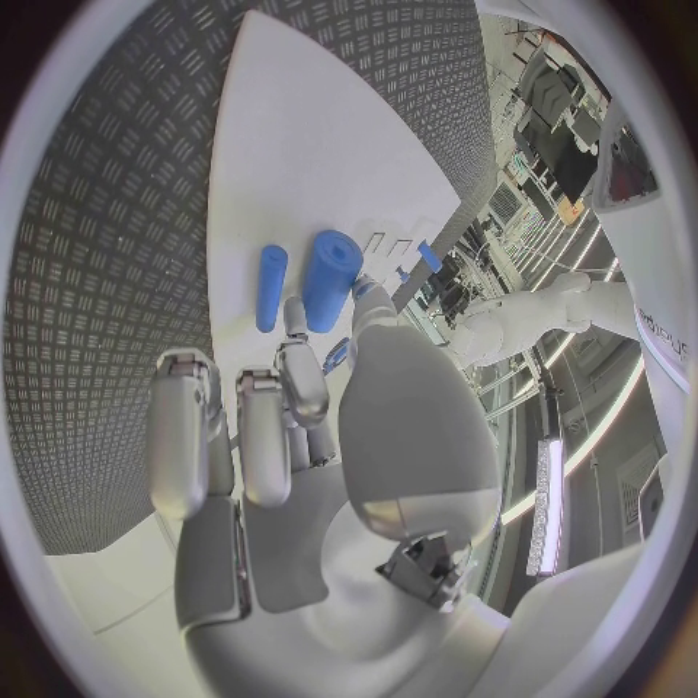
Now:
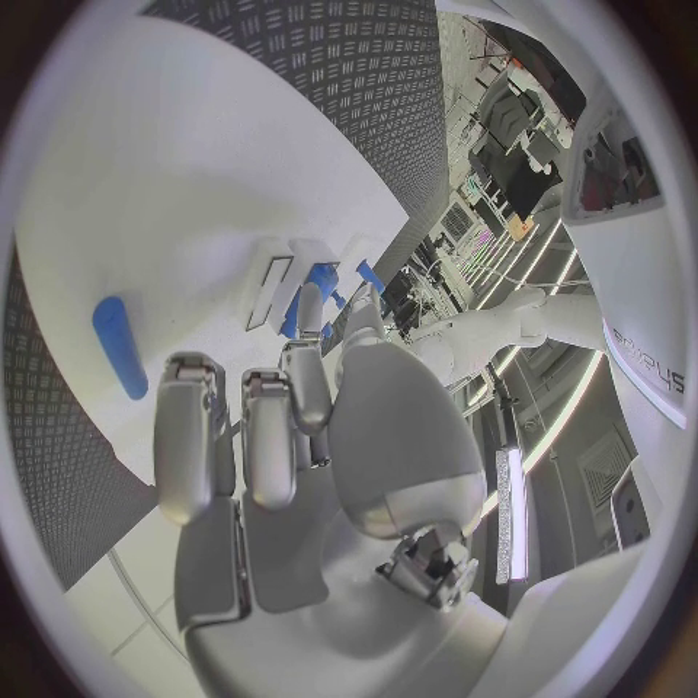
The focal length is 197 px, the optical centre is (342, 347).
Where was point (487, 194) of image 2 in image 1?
[535, 173]
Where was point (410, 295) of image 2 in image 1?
[457, 279]
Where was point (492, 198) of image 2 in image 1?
[540, 178]
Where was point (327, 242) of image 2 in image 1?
[399, 221]
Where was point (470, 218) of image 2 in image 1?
[518, 199]
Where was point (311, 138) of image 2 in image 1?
[399, 143]
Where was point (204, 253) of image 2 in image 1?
[323, 223]
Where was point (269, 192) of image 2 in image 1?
[370, 182]
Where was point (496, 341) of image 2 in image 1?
[543, 323]
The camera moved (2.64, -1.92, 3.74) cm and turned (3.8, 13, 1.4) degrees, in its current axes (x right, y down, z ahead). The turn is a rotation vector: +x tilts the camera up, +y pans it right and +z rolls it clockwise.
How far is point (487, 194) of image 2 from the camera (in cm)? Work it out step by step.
Match in image 1: (535, 173)
Lens distortion: too large to triangulate
Depth by eye ≈ 194.1 cm
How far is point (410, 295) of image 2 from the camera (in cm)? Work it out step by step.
Match in image 1: (457, 279)
Lens distortion: too large to triangulate
Depth by eye ≈ 171.3 cm
